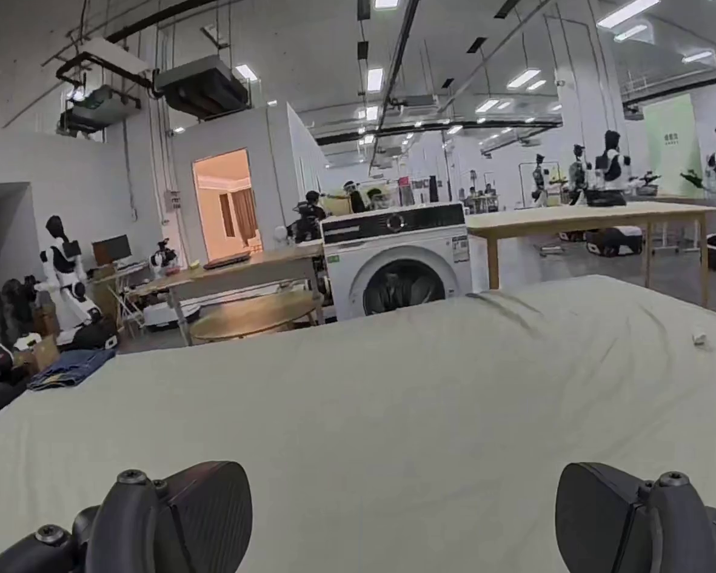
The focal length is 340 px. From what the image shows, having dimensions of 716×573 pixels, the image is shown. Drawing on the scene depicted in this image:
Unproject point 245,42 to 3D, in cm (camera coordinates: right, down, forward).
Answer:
(-258.8, -529.6, 612.7)

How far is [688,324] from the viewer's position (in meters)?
0.501

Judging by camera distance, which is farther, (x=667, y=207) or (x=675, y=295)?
(x=675, y=295)

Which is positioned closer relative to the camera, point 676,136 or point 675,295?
point 675,295

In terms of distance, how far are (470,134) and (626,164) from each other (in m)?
4.773

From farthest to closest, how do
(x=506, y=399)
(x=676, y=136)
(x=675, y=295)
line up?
(x=676, y=136), (x=675, y=295), (x=506, y=399)

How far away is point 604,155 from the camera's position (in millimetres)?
3242

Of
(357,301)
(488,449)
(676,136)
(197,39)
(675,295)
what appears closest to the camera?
(488,449)

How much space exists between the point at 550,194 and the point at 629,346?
20.889 feet

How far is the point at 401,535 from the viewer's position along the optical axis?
0.881 feet

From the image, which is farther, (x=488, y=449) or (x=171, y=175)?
(x=171, y=175)

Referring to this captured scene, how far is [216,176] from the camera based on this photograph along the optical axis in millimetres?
6439

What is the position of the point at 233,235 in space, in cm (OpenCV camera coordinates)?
(-254.9, -104.2, 673.7)

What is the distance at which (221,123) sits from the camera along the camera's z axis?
570.6 centimetres

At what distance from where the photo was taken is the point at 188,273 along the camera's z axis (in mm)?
1599

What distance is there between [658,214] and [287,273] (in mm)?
1851

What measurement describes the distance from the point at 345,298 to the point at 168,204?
5636 mm

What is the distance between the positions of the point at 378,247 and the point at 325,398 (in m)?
0.863

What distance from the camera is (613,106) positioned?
4676 mm

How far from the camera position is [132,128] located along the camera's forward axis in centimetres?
497.7

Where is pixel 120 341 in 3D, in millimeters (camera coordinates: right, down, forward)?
(-2783, 578, 3404)

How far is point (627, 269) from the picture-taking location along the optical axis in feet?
9.228

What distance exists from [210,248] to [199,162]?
5.508 feet
